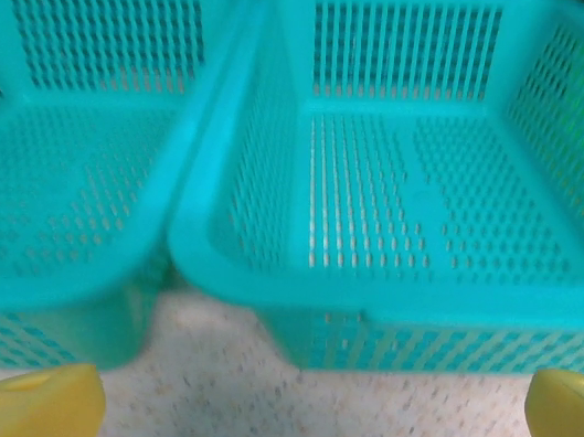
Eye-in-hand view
Along the approach axis only, how far from the fingertips to the teal basket near <88, 73>? 35.4 cm forward.
Work out how much the end effector should move sideways and vertically to point at the teal basket near <88, 73>. 21.4 cm left and 2.4 cm up, then it's aligned.
